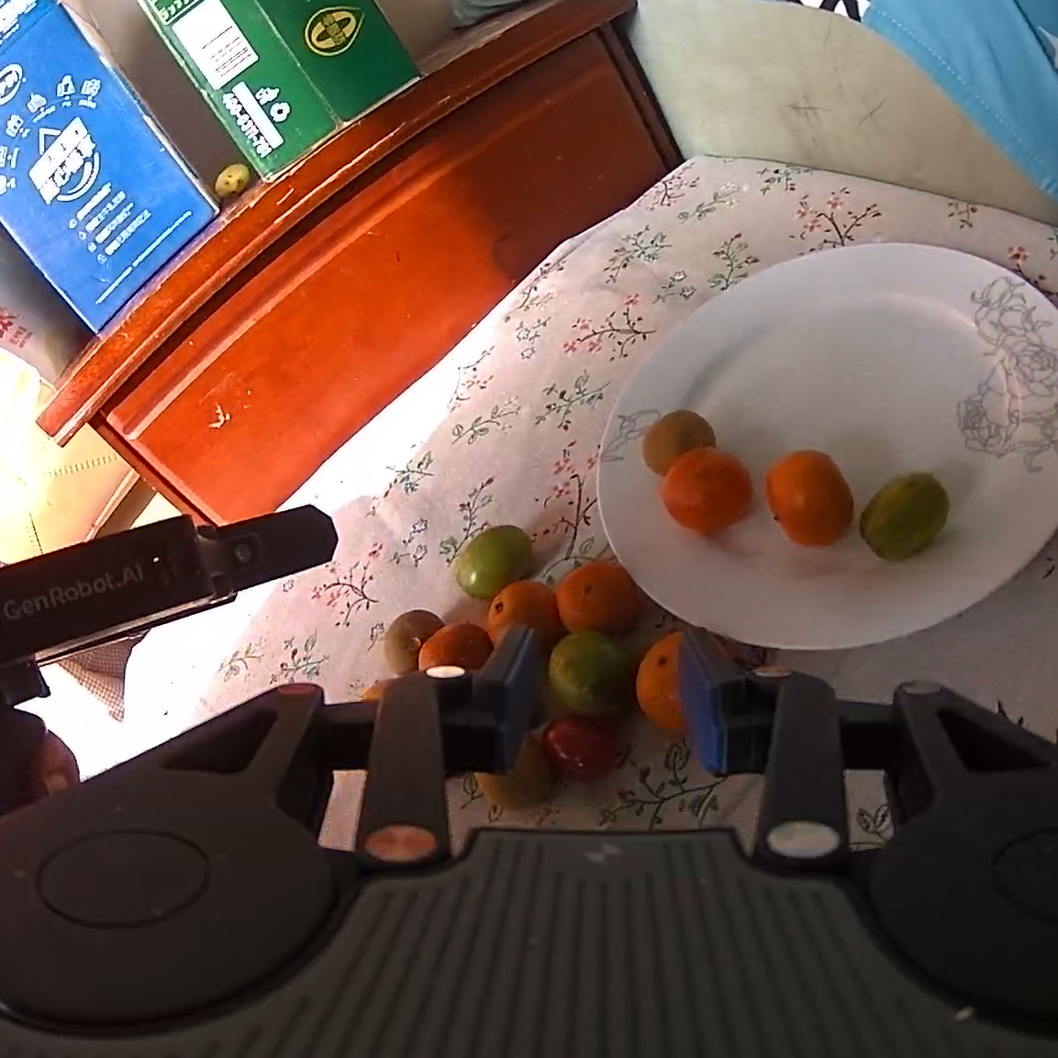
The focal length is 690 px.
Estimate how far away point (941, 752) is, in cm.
6.8
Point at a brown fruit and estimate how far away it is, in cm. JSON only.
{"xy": [677, 439], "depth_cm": 26.4}
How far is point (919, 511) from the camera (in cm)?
19.6
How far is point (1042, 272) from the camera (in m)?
0.25
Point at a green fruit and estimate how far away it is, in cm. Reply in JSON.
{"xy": [905, 515], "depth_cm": 19.8}
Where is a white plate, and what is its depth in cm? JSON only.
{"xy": [840, 343], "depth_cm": 28.4}
